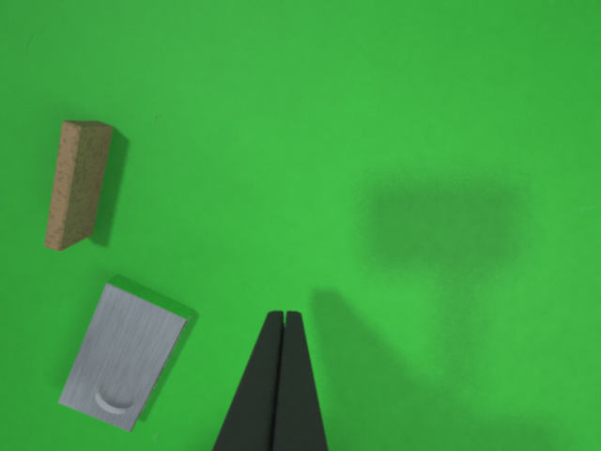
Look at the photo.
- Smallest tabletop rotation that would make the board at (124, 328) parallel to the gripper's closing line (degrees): 61
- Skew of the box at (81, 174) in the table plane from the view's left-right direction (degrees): 70
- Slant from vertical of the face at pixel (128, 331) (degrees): 90
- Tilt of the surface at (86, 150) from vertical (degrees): 0
